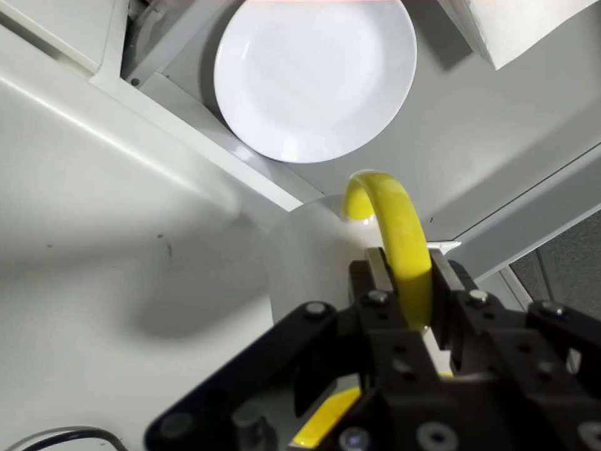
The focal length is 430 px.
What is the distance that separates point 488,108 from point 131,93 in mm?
388

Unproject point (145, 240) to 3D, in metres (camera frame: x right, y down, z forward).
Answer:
(-0.086, 0.008, 0.244)

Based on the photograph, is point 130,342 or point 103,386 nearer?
point 130,342

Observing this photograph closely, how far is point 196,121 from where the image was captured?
378 millimetres

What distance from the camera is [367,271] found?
15.1 centimetres

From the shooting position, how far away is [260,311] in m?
0.322

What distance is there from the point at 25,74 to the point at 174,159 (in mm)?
72

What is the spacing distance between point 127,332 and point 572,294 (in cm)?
304.9

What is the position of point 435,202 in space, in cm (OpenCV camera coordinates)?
(18.8, -3.2, 58.8)

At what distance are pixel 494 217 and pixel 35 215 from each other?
59.9 cm

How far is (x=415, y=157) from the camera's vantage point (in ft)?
1.696

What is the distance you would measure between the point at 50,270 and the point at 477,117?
0.450 metres

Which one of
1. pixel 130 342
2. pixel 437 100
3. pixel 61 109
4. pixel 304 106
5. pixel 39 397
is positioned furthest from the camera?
pixel 437 100

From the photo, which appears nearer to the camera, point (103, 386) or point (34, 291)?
point (34, 291)

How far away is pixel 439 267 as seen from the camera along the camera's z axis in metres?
0.146

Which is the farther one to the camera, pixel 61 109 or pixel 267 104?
pixel 267 104

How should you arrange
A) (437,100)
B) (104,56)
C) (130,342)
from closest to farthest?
(104,56) < (130,342) < (437,100)

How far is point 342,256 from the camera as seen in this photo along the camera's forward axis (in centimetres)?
18.3

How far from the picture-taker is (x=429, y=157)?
0.522 metres

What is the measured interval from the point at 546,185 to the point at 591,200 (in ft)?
0.198

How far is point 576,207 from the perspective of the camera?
22.61 inches

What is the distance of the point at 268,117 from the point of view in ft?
1.383

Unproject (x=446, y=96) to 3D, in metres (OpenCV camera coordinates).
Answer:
(0.160, -0.140, 0.460)
